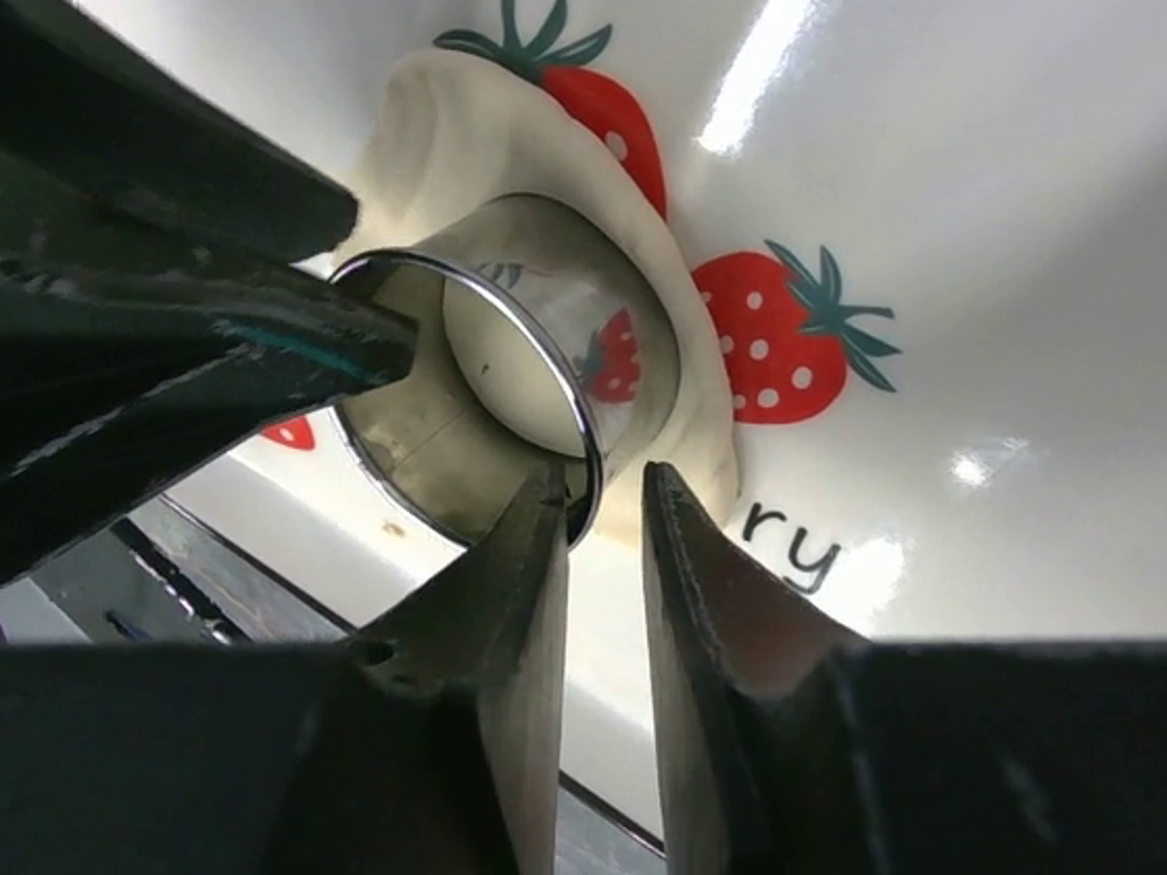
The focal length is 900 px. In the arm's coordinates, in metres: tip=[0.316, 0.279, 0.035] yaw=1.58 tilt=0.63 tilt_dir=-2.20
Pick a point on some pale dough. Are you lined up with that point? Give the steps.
Pale dough: at (477, 138)
Where the gripper would land if it went straight down: (650, 440)
Offset right in the image ≈ -0.042 m
Offset up in the image ≈ 0.045 m
Image right, in the arm's axes = (cos(yaw), sin(yaw)) = (cos(1.58), sin(1.58)) = (-0.009, 1.000)
Image up, in the arm's axes = (-sin(yaw), cos(yaw)) = (-1.000, -0.009)
Move = offset right × image right + offset up × image up = -0.042 × (-0.009, 1.000) + 0.045 × (-1.000, -0.009) = (-0.045, -0.042) m
Target = tip + move = (0.316, 0.279) + (-0.045, -0.042) = (0.271, 0.237) m
Distance to move = √((-0.045)² + (-0.042)²) = 0.062 m
Lined up (within 0.02 m)? 0.062 ≥ 0.02, so no
